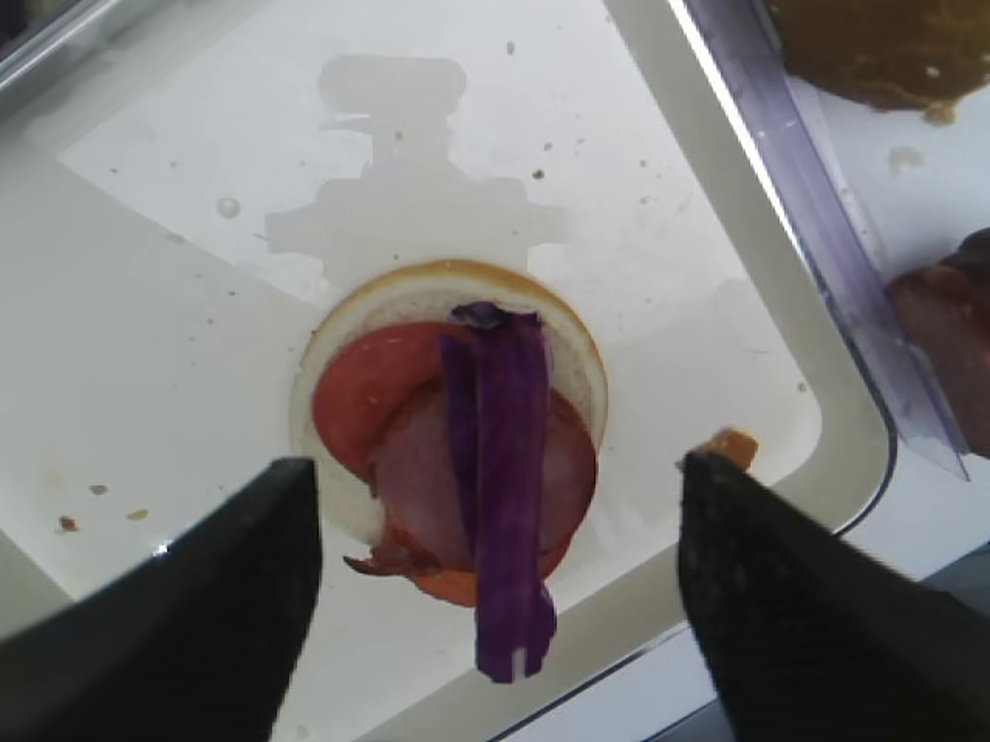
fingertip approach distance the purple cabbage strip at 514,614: 43 mm
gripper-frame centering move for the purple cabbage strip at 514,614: right 4 mm / down 59 mm
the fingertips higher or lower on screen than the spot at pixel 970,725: higher
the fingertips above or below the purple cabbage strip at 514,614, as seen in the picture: above
